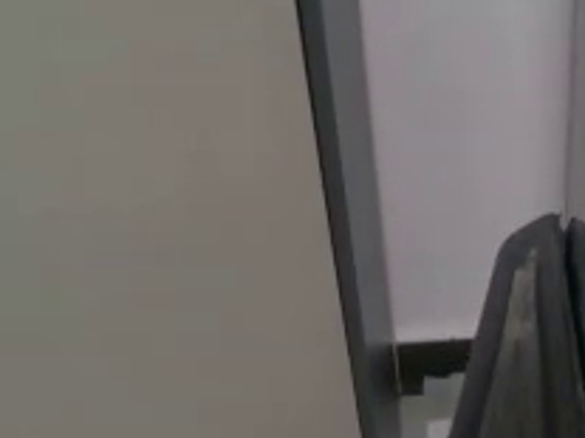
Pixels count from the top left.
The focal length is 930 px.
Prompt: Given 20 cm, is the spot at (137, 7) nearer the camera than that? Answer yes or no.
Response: no

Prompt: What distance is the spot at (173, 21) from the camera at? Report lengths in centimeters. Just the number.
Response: 45.8

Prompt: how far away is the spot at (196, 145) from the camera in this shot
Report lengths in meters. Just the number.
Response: 0.492

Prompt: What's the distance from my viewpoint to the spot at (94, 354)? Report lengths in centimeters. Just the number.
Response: 57.8

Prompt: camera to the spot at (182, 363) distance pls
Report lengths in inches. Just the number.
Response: 22.7

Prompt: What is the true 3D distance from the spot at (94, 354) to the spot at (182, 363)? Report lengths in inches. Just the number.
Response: 2.0

